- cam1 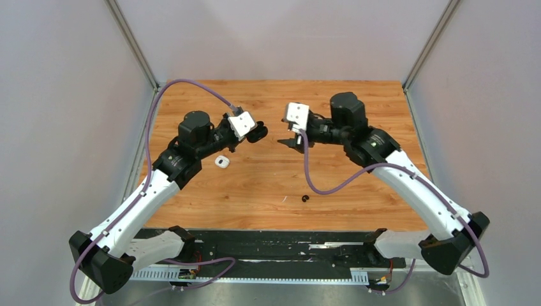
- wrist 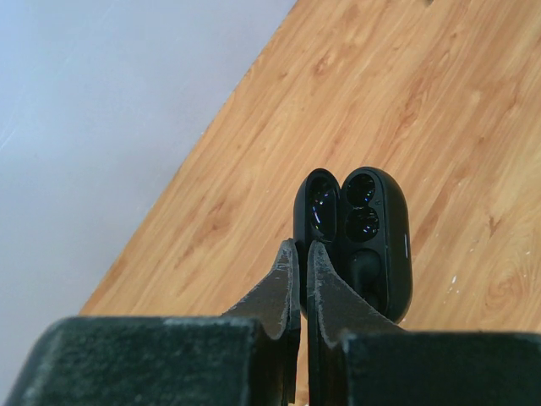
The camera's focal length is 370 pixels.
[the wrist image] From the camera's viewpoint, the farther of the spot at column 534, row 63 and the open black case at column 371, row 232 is the spot at column 534, row 63.
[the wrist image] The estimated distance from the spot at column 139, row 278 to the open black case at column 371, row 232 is 21.7 in.
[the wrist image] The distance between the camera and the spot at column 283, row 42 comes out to 26.8 in.
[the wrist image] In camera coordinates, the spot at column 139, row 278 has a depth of 24.3 in.
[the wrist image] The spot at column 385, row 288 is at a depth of 5.1 in.
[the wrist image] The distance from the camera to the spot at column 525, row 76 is 16.8 in.
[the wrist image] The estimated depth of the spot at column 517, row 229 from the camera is 14.4 in.
